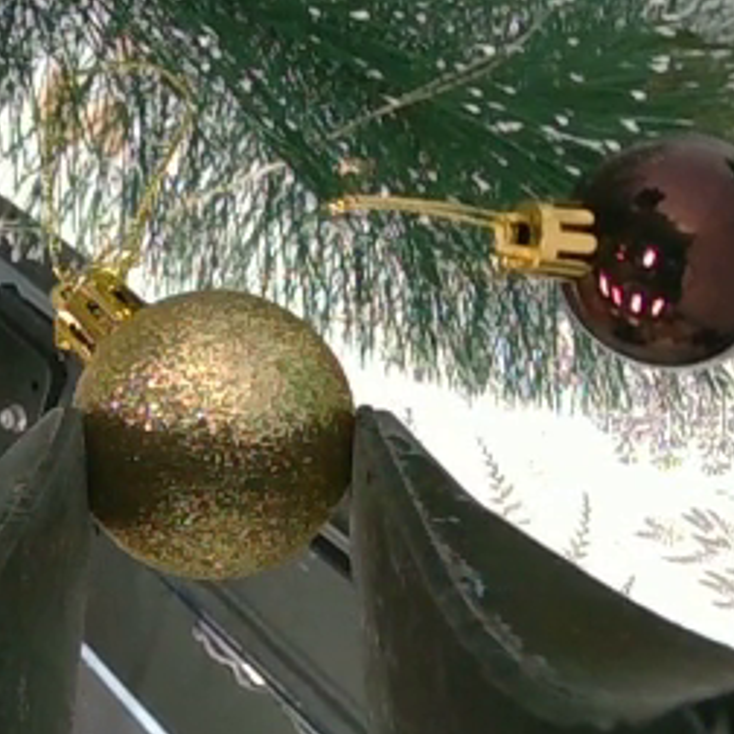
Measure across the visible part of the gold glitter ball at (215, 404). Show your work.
Actual size: about 3.8 cm
Opposite edges: (201, 289), (237, 578)
Size in the image = sqrt((237 - 201)^2 + (578 - 289)^2) = 291 px
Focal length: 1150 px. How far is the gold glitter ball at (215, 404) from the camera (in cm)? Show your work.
Distance from the camera = focal length * actual size / size in the image = 1150 * 3.8 / 291 = 15.0 cm
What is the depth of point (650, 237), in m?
0.17
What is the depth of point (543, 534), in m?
0.37
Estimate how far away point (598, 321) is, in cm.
18.0
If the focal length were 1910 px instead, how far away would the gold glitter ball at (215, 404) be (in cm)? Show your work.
Distance from the camera = focal length * actual size / size in the image = 1910 * 3.8 / 291 = 24.9 cm
